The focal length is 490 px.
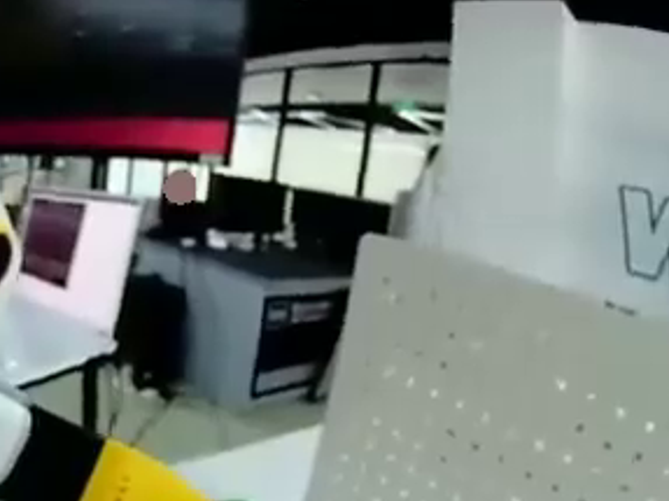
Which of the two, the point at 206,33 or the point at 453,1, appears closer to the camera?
the point at 206,33

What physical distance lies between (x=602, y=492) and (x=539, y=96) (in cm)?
263.9

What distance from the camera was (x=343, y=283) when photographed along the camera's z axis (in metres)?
2.829

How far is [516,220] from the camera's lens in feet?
8.607

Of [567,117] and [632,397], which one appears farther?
[567,117]

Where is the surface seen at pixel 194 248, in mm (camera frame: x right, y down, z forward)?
(-800, -22, 2780)

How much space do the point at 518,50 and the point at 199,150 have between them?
8.362ft

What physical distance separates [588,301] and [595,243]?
8.319 feet

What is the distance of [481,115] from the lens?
274.2 cm

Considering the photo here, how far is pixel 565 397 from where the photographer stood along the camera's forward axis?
0.326m

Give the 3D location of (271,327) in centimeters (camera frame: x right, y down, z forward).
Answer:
(-31.3, 38.4, 243.9)

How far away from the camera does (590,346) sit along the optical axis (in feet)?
1.039

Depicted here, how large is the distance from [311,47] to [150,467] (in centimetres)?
474.8

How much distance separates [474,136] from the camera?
2.769m

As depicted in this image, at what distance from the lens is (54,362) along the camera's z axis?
630 mm

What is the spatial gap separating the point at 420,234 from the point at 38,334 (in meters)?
2.308

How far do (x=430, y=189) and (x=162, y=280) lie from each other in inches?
63.12

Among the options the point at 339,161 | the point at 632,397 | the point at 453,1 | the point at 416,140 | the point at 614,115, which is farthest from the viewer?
the point at 339,161

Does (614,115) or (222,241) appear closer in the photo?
(614,115)

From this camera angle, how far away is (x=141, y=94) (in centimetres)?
63.2

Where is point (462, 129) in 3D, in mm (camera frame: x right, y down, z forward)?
(771, -727, 2814)

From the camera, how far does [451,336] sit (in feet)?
1.302

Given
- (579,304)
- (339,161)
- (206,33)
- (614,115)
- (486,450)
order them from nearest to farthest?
(579,304)
(486,450)
(206,33)
(614,115)
(339,161)
